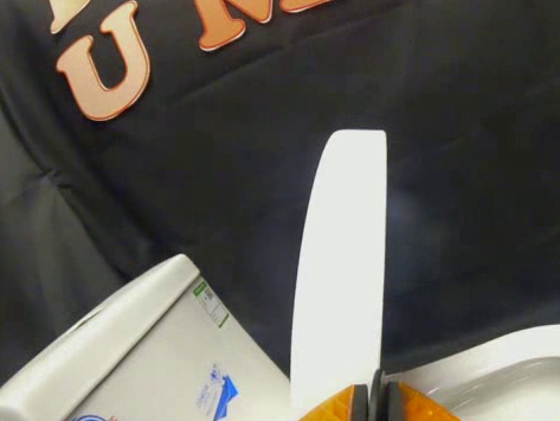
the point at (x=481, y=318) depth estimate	100.2 centimeters
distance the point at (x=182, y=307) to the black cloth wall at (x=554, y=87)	99.1 centimeters
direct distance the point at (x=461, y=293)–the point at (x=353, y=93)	69.5 centimeters
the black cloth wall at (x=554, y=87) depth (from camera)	75.7 centimeters
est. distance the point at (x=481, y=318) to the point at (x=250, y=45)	108.7 centimeters
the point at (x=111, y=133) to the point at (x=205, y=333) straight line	83.9 centimeters
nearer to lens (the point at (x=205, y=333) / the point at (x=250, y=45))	the point at (x=205, y=333)
